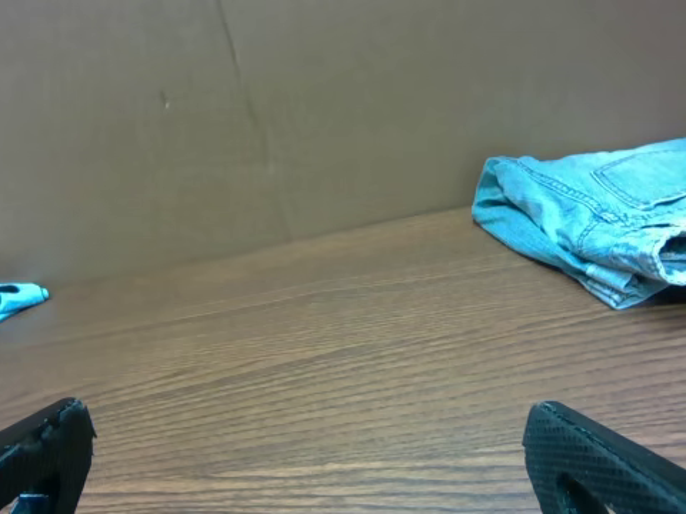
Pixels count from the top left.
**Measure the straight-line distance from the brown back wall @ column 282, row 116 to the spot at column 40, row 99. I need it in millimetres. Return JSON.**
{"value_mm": 307}

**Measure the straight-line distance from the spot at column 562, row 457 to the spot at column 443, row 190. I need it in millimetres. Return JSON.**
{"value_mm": 558}

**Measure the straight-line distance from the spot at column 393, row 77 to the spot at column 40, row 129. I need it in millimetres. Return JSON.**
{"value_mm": 456}

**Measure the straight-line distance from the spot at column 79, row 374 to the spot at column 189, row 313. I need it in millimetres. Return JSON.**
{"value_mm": 132}

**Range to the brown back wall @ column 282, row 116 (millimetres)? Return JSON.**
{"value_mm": 568}

